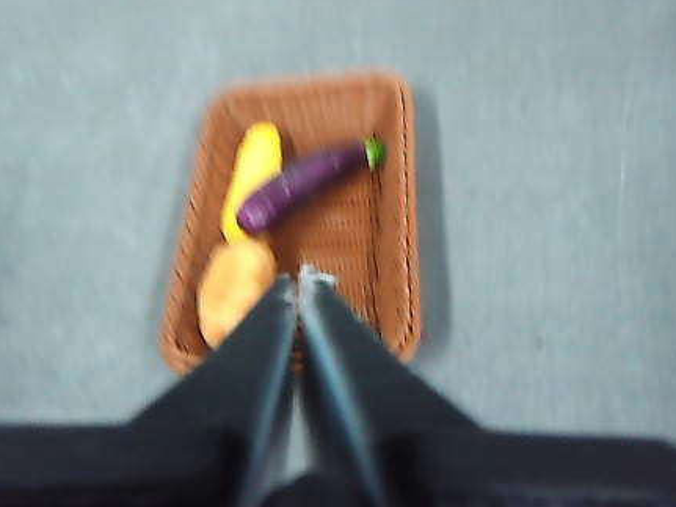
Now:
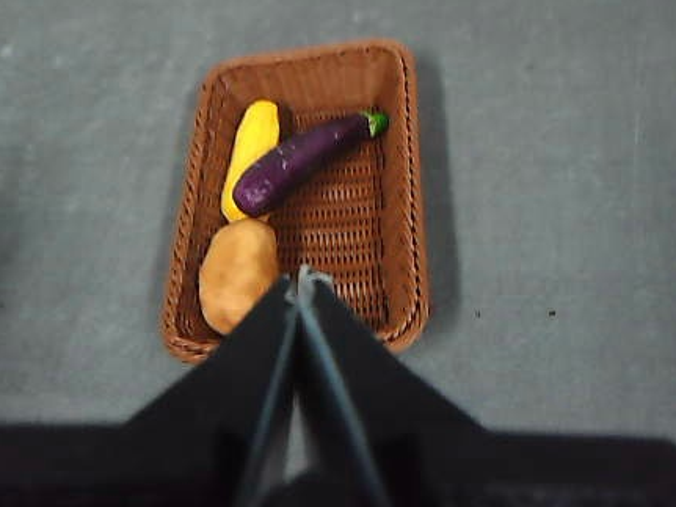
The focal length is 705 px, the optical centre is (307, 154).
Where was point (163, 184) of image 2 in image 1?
[165, 206]
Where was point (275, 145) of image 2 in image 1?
[276, 168]
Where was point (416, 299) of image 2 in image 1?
[409, 321]
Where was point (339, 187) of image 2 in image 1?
[337, 212]
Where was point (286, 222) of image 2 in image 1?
[285, 243]
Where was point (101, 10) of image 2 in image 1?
[110, 37]
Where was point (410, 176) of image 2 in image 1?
[405, 203]
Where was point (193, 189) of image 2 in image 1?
[196, 208]
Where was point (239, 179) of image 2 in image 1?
[240, 200]
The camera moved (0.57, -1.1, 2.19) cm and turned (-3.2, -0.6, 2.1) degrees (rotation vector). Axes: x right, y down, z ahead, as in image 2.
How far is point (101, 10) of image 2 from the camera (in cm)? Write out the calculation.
Match in image 1: (110, 37)
Lens distortion: small
Corrected for the turn = (110, 37) rotated by (3.2, 0.6, -2.1) degrees = (111, 4)
Shift in x = 111 − 101 = 10 px
Pixels from centre = 111 − 307 = -196 px
Depth = (focal length × move right − pixels from centre × move ahead) ÷ shift = (705 × 0.57 − (-196) × 2.19) ÷ 10 = (401.85 − (-429.24)) ÷ 10 = 831.09 ÷ 10 = 83.1 cm
